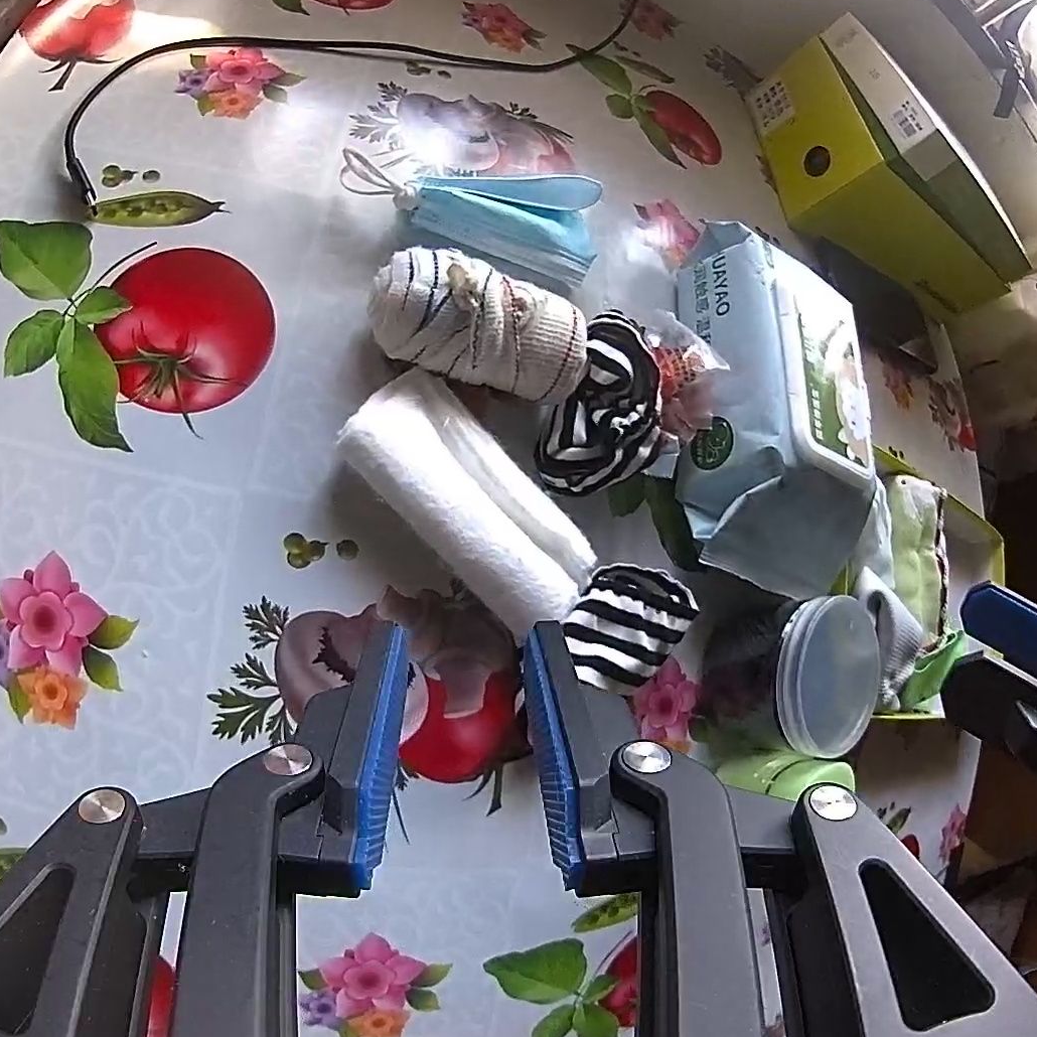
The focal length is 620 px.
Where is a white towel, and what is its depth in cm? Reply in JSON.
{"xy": [410, 441], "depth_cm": 20.8}
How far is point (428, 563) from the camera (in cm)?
22.4
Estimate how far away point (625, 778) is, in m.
0.075
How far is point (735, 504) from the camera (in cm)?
23.6
